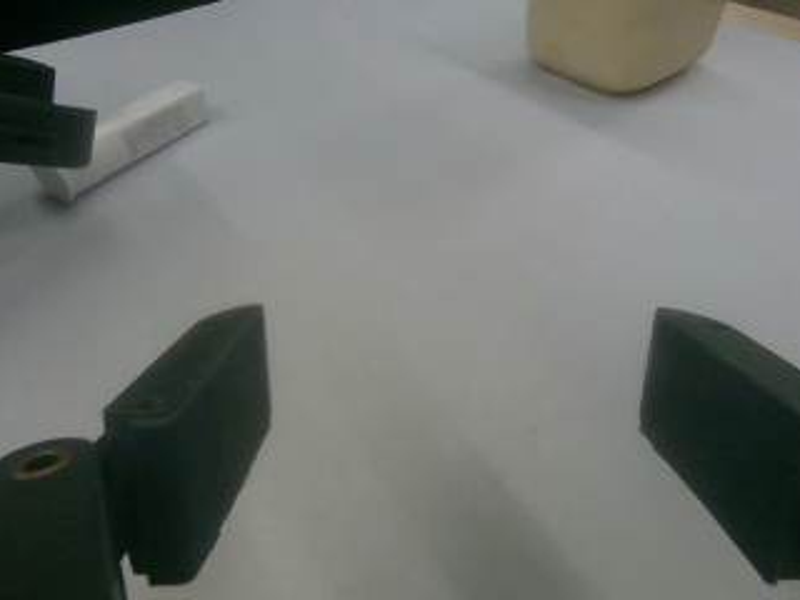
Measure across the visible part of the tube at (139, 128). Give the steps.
Actual size: about 9.3 cm
Opposite edges: (43, 186), (204, 91)
Size in the image = sqrt((204 - 43)^2 + (186 - 91)^2) = 187 px
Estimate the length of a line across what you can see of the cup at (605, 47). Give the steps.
Actual size: about 9.5 cm
Opposite edges: (528, 47), (708, 47)
Size in the image = 708 - 528 = 180 px
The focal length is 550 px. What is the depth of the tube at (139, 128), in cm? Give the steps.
Distance from the camera = focal length * actual size / size in the image = 550 * 9.3 / 187 = 27.4 cm
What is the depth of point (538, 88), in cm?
30.3
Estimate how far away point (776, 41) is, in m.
0.329
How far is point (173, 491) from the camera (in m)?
0.065
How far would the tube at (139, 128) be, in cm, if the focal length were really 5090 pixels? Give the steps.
Distance from the camera = focal length * actual size / size in the image = 5090 * 9.3 / 187 = 253.1 cm
